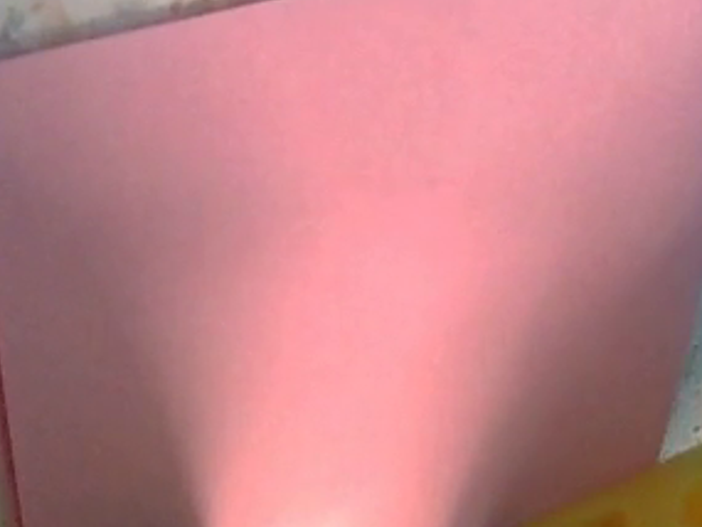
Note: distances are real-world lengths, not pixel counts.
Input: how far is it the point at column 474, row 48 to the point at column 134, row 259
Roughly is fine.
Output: Roughly 4 centimeters in a straight line.
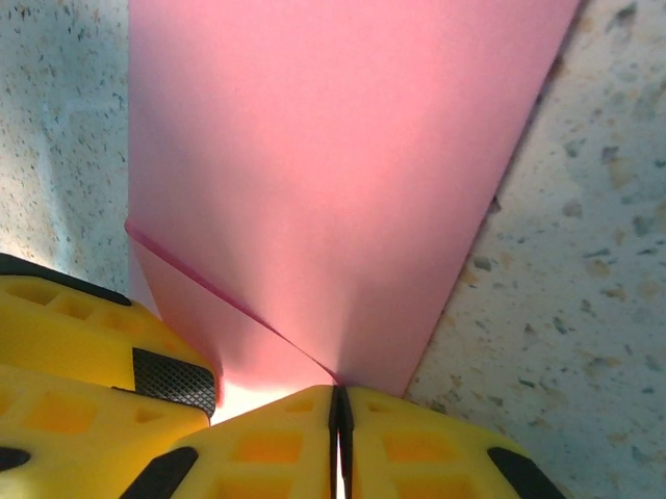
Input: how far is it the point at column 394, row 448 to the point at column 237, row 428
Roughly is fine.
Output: Roughly 3 centimeters in a straight line.
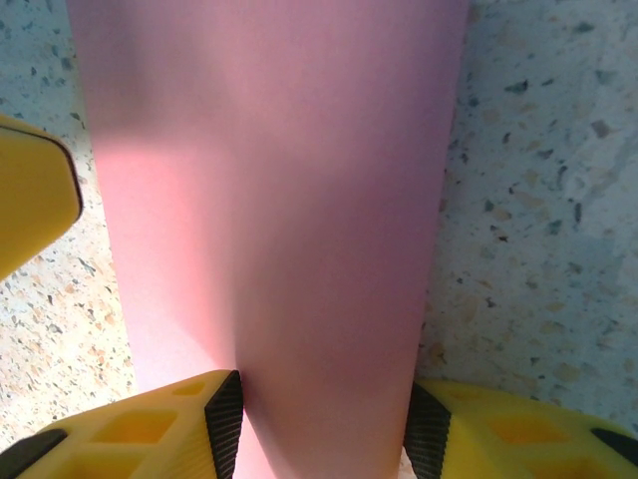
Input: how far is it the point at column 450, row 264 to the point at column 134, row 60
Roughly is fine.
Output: Roughly 8 centimeters in a straight line.
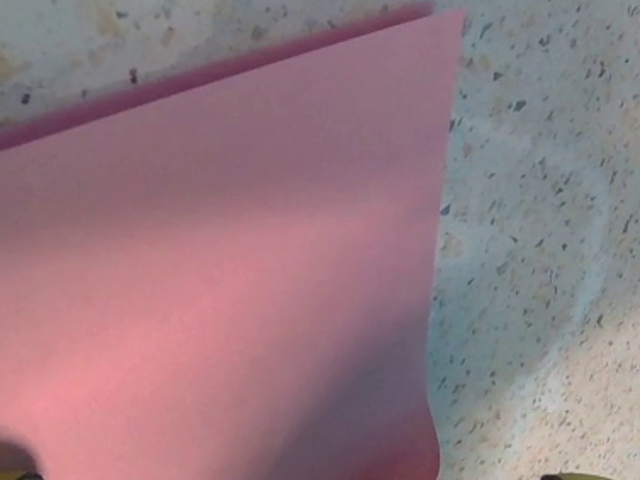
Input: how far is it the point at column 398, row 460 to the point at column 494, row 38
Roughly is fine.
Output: Roughly 10 centimeters in a straight line.
